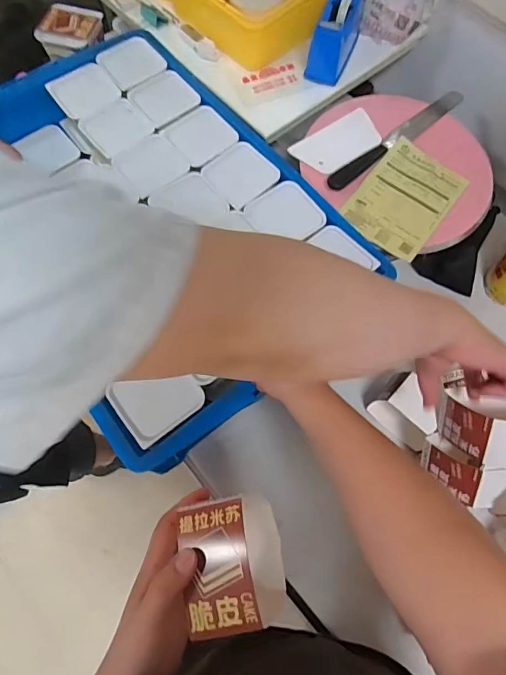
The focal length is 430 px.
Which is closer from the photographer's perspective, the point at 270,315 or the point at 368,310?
the point at 270,315

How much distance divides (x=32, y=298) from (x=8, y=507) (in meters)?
1.48

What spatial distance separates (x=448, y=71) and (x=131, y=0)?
60.3 cm

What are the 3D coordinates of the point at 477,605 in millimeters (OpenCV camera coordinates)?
(138, 165, 266)

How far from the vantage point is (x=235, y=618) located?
0.32m

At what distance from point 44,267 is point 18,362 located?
0.04 metres

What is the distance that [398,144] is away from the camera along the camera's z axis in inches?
27.00

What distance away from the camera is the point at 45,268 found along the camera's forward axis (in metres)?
0.17

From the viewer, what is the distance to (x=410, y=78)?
87.3cm

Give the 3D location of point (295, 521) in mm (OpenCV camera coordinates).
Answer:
(63, 272, 638)

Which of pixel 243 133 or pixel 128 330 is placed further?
pixel 243 133

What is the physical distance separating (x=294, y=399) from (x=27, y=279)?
0.944 ft

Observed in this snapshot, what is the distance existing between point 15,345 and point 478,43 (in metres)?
0.90

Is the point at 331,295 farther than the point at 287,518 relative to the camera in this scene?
No

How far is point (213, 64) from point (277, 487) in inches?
27.60

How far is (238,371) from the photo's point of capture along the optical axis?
0.856 feet

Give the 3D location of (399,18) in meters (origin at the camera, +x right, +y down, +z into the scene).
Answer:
(0.242, -0.525, 0.715)

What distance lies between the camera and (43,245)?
173 millimetres

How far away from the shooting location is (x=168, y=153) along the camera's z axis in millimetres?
663

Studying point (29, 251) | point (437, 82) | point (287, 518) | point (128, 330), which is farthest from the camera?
point (437, 82)

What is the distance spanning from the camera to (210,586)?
13.13 inches

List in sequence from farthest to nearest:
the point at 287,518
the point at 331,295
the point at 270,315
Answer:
1. the point at 287,518
2. the point at 331,295
3. the point at 270,315

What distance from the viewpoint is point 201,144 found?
0.67 metres
